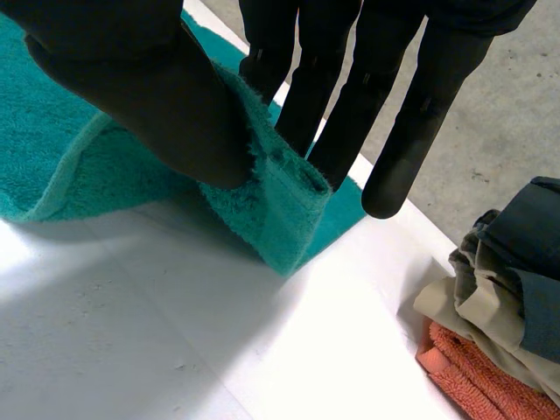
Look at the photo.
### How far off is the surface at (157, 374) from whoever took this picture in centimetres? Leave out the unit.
13.4

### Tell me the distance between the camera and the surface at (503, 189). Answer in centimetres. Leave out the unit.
55.6

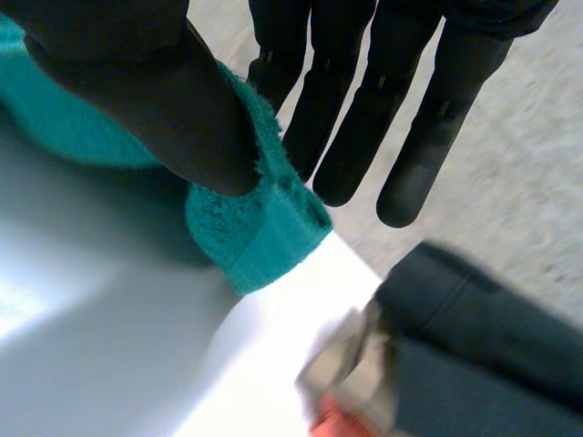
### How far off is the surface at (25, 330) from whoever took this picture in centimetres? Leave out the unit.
16.9

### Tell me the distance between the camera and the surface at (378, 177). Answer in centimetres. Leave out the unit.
59.7

